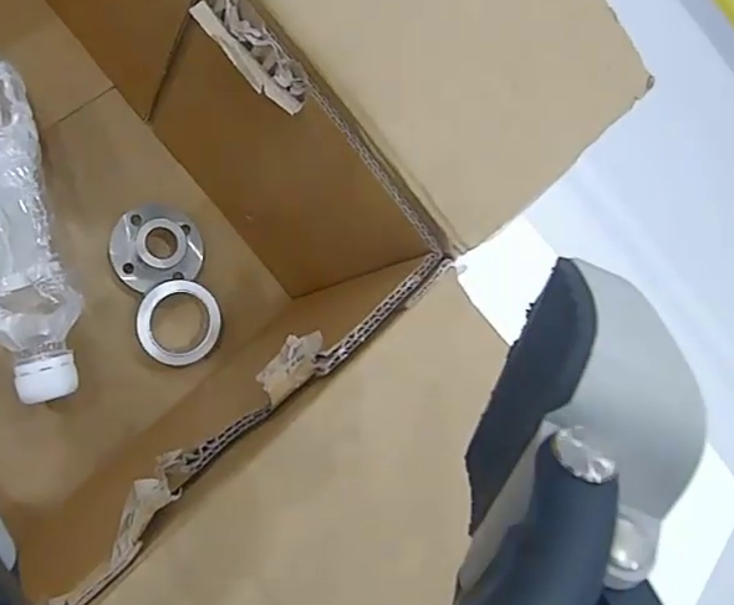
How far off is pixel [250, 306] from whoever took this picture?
Maybe 373 millimeters.
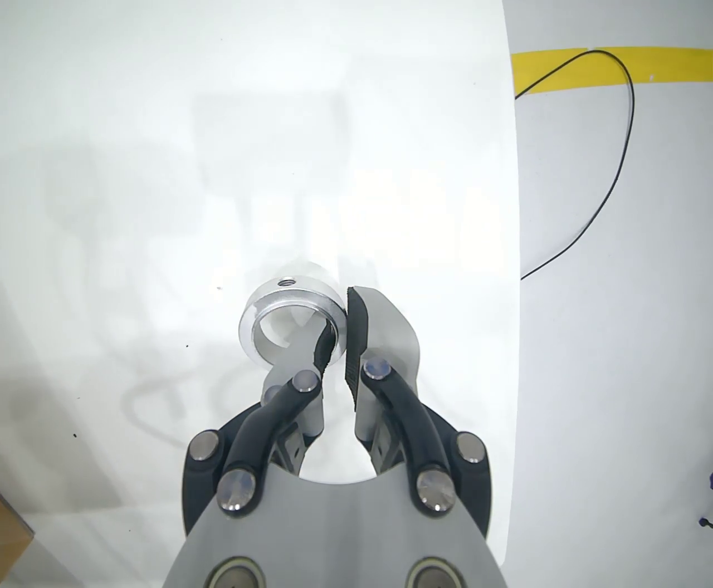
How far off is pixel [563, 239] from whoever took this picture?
Maybe 728 millimeters.
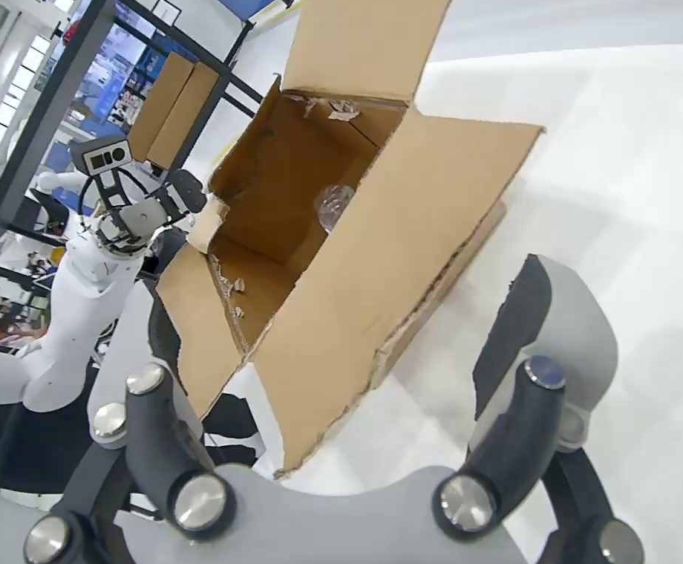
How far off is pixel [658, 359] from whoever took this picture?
Maybe 226 millimeters.
